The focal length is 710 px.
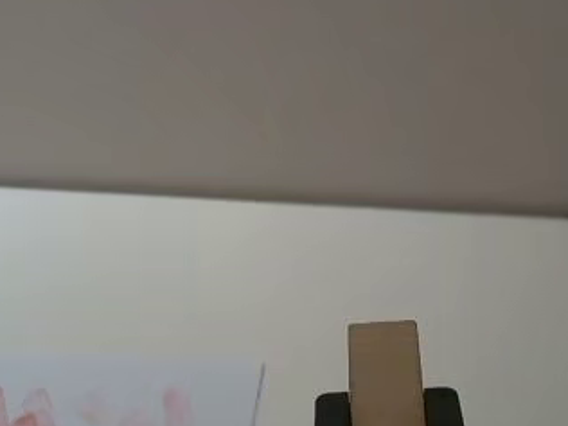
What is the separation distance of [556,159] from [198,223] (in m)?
0.25

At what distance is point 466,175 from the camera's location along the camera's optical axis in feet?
1.54

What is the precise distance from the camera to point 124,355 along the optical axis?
41.1 centimetres

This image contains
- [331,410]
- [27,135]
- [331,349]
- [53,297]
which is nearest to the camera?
[331,410]

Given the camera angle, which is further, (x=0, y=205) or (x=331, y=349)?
(x=0, y=205)

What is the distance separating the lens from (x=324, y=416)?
0.551 feet

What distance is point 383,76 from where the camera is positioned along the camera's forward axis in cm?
44.1

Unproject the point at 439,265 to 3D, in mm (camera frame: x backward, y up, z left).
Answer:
(-445, -33, -100)

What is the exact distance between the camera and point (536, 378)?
0.37m

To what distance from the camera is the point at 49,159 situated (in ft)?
1.77

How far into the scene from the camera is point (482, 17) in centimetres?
40.4

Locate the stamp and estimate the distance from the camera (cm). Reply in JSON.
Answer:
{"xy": [387, 425], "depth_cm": 16.3}

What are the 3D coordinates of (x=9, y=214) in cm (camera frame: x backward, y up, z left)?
(-52.7, -0.2, 19.2)

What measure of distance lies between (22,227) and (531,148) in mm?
349

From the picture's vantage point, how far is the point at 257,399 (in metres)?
0.38

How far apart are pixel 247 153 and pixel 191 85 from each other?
0.195 feet

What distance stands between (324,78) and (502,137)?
12.1 centimetres

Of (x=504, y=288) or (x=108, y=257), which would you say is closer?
(x=504, y=288)
